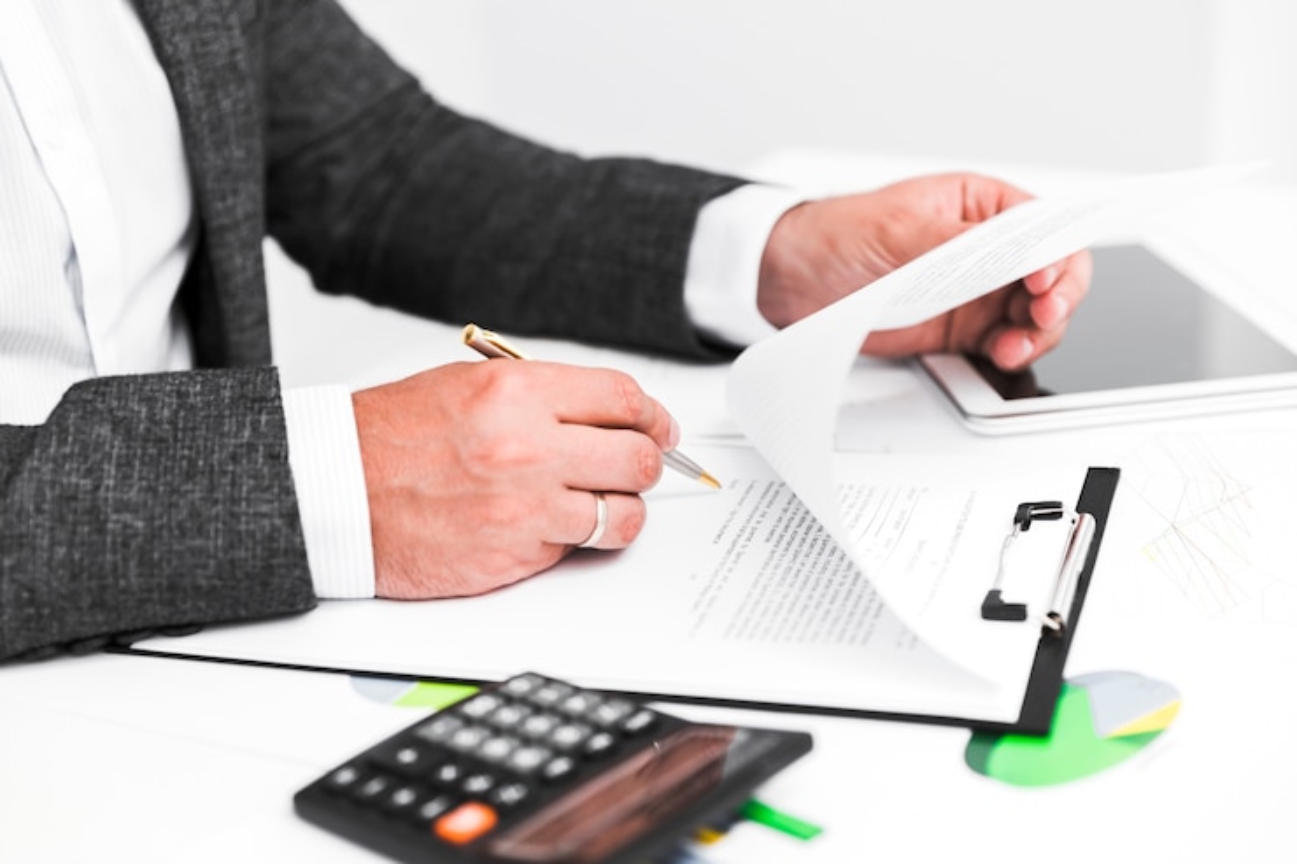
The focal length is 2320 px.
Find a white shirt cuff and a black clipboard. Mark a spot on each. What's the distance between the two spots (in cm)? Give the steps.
White shirt cuff: pixel (330, 489), depth ≈ 75.7 cm
Black clipboard: pixel (1034, 691), depth ≈ 68.0 cm
Difference in the image plane ≈ 22.5 cm
Depth difference = 75.7 - 68.0 = 7.7 cm
Distance = √(difference in the image plane² + depth difference²) = √(22.5² + 7.7²) = 23.8 cm
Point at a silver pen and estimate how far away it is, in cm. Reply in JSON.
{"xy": [512, 353], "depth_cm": 81.0}
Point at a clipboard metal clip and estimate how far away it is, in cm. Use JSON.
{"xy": [1061, 577], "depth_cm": 73.2}
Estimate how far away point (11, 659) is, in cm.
74.8
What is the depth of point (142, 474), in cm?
74.8
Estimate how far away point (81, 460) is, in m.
0.746
